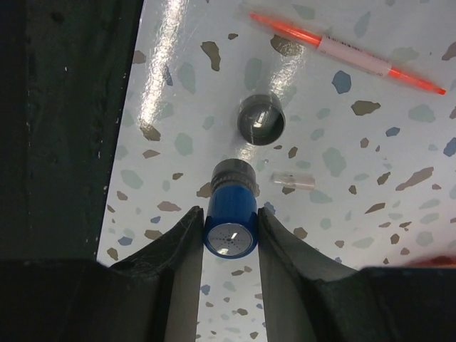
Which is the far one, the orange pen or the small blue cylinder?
Farther: the orange pen
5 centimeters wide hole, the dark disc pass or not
yes
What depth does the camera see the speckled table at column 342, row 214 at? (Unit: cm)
I'd say 25.0 centimeters.
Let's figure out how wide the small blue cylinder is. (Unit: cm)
It's about 2.4 centimeters across.
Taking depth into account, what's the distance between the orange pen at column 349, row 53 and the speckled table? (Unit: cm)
Close to 13.8 centimeters.
